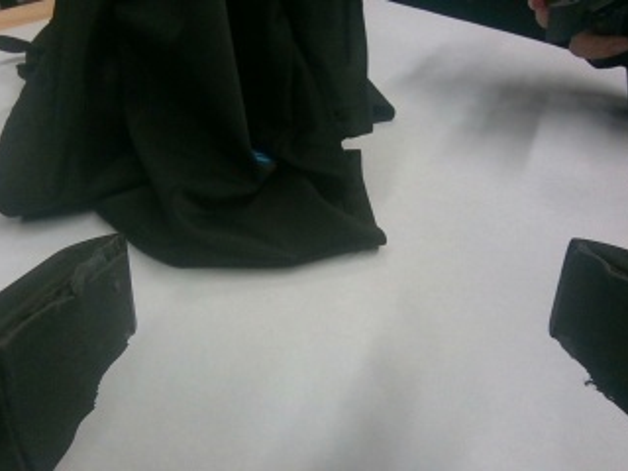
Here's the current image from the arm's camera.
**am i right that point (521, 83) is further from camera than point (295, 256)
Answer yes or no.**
Yes.

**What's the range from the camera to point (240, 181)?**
21.0cm.

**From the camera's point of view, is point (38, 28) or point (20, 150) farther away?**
Point (38, 28).

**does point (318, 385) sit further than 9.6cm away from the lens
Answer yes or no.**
Yes.

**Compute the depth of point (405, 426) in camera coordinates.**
15.7cm.

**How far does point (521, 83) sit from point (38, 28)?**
45.8cm.

